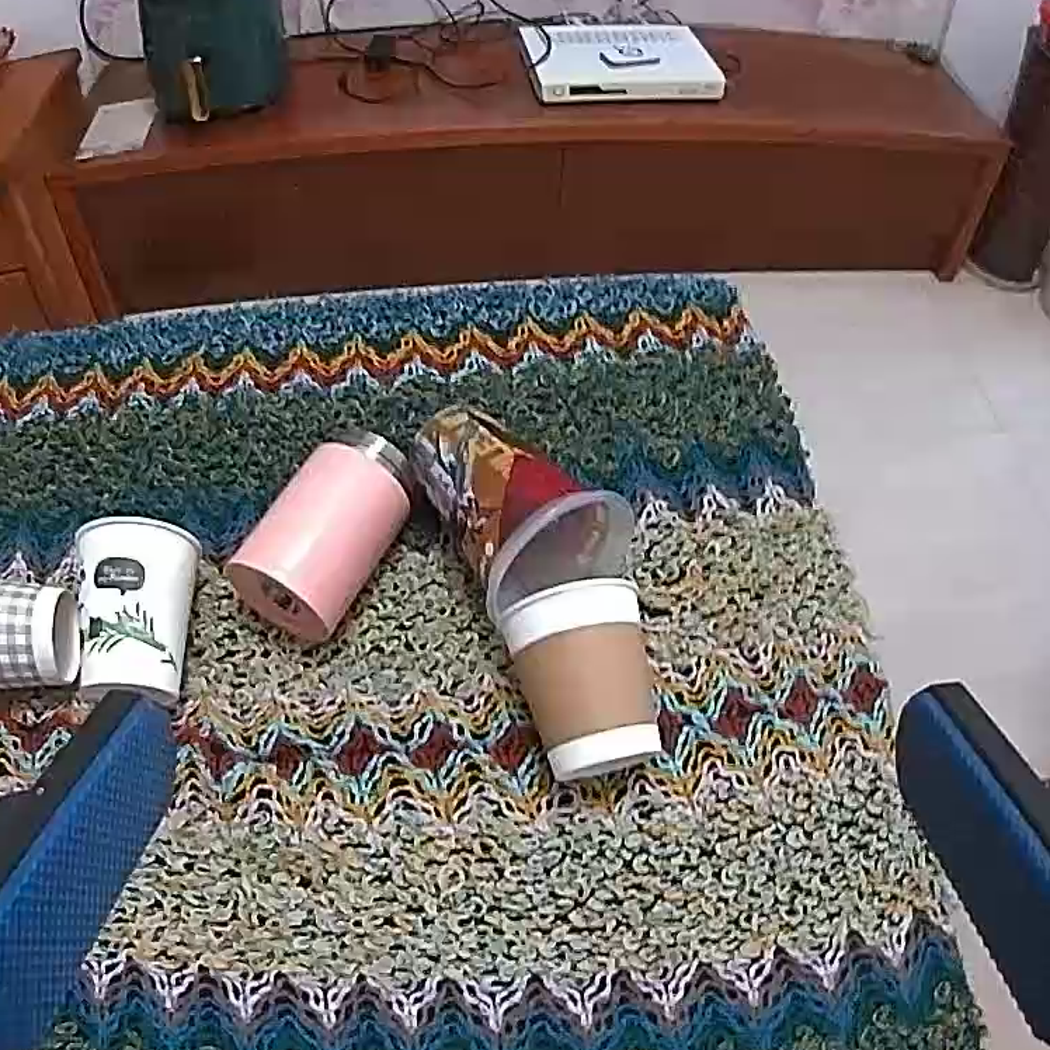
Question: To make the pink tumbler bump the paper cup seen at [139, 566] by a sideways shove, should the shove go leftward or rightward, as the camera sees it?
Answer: leftward

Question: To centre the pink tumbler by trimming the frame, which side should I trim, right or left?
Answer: right

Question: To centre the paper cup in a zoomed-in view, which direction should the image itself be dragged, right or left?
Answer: right

